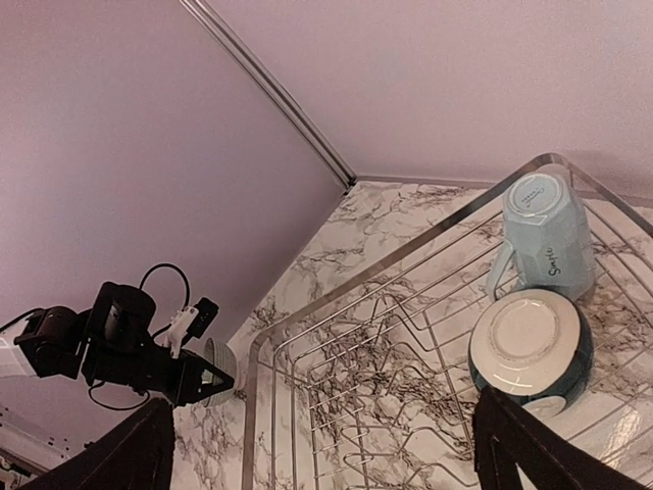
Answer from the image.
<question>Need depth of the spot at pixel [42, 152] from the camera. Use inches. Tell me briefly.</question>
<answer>19.1 inches or so.</answer>
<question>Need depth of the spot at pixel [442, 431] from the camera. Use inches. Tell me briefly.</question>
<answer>11.8 inches or so.</answer>
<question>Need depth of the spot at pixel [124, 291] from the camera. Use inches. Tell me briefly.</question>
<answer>14.1 inches or so.</answer>
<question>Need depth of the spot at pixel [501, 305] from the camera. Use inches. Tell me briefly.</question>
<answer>10.3 inches or so.</answer>
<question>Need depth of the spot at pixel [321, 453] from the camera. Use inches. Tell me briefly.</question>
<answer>14.5 inches or so.</answer>
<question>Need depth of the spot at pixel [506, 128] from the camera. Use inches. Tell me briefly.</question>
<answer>15.7 inches or so.</answer>
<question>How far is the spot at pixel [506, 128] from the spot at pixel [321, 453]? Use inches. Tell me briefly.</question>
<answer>Around 18.4 inches.</answer>
